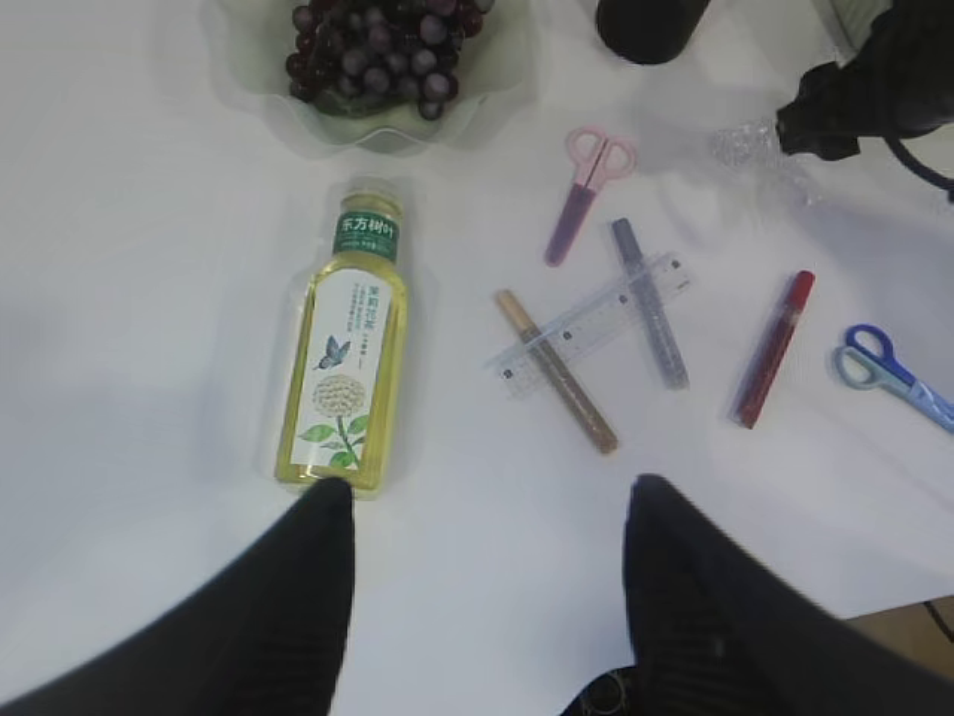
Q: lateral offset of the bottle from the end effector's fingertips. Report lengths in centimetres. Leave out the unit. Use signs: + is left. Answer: +7.6
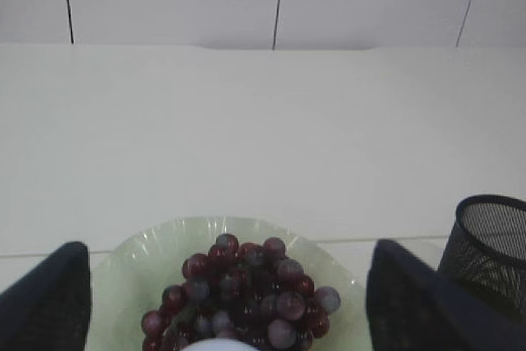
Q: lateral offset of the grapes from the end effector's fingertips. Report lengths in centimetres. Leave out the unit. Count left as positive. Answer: -1.4
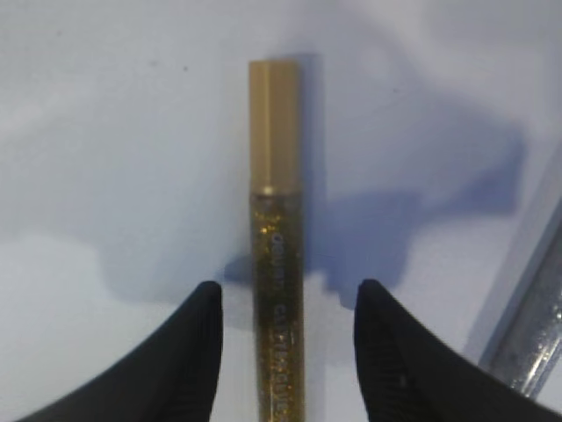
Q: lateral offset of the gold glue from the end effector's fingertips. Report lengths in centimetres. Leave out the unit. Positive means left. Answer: +0.4
